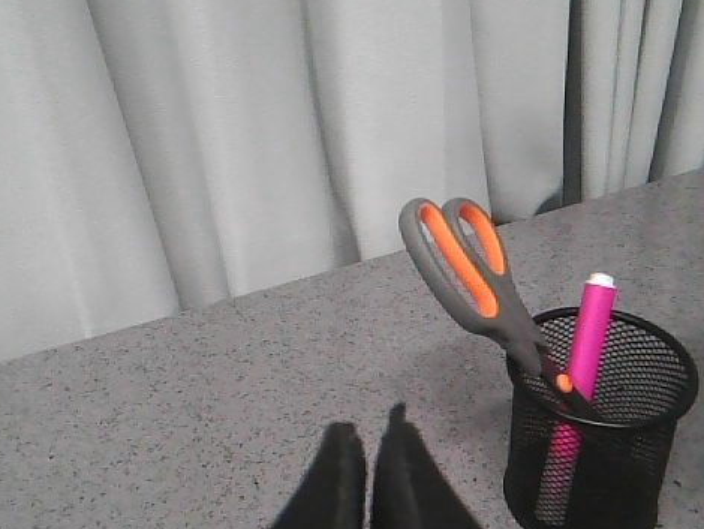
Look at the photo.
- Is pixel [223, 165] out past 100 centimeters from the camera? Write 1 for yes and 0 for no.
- 0
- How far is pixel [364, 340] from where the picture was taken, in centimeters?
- 53.6 centimeters
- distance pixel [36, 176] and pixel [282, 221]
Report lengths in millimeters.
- 179 millimeters
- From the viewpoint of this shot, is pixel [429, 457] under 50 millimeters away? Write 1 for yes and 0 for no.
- 0
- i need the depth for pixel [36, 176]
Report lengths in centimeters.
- 47.3 centimeters
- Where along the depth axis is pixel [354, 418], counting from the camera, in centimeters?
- 47.0 centimeters
